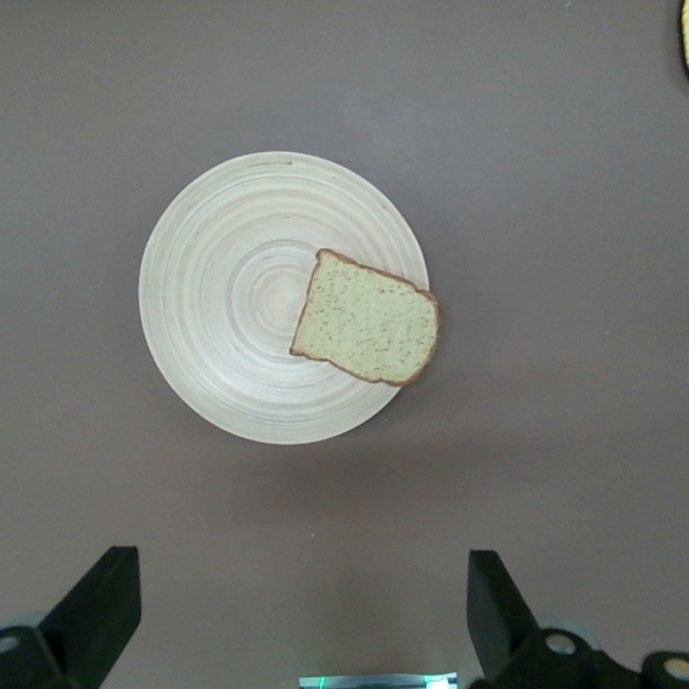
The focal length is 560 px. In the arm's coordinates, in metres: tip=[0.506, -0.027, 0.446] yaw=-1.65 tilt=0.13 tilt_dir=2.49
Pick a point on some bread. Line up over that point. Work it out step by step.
Bread: at (368, 322)
Going straight down, the gripper lands at: (360, 332)
Gap right in the image ≈ 0.008 m
Gap up in the image ≈ 0.011 m
Image right, in the arm's axes = (cos(yaw), sin(yaw)) = (cos(-1.65), sin(-1.65)) = (-0.079, -0.997)
Image up, in the arm's axes = (-sin(yaw), cos(yaw)) = (0.997, -0.079)
Move = gap right × image right + gap up × image up = 0.008 × (-0.079, -0.997) + 0.011 × (0.997, -0.079) = (0.010, -0.009) m
Goal = tip + move = (0.506, -0.027) + (0.010, -0.009) = (0.516, -0.036) m
Length of the move = √(0.010² + (-0.009)²) = 0.013 m
Already lined up (within 0.02 m)? 0.013 < 0.02, so yes
